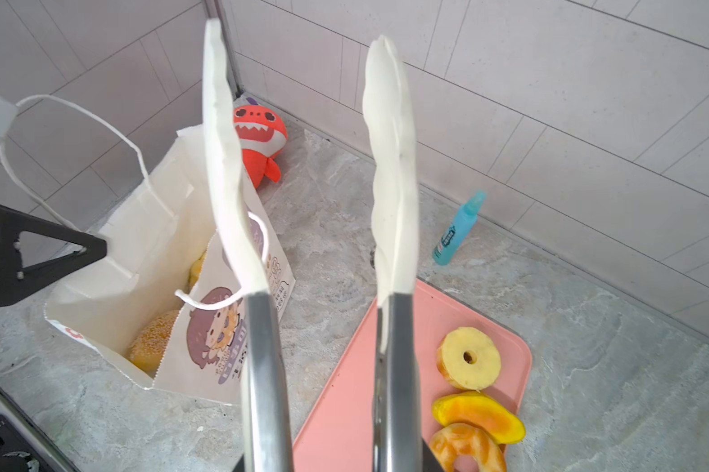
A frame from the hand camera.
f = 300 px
Input: For the slowest grab of the blue bottle at pixel (467, 215), should the gripper parked at the left or right edge of the picture be used?
Output: left
Input: If you had to point to where the blue bottle at pixel (467, 215) isn't, would you point right or left of centre?
Output: left
